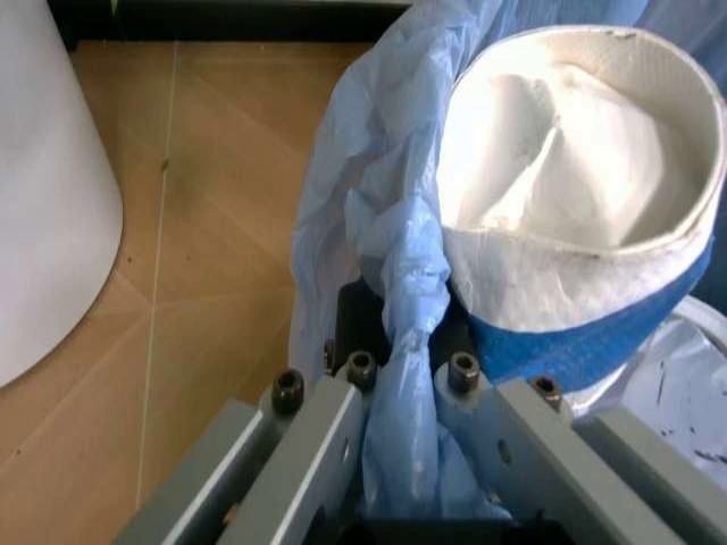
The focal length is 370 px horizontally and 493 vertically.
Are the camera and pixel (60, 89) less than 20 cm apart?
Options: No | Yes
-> No
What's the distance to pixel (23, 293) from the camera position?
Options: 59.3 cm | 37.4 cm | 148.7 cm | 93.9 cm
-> 37.4 cm
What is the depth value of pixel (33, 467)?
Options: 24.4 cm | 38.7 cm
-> 38.7 cm
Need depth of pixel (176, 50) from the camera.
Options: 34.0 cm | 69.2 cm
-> 69.2 cm
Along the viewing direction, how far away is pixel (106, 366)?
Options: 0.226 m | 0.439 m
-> 0.439 m
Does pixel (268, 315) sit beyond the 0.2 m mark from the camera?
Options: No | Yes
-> Yes
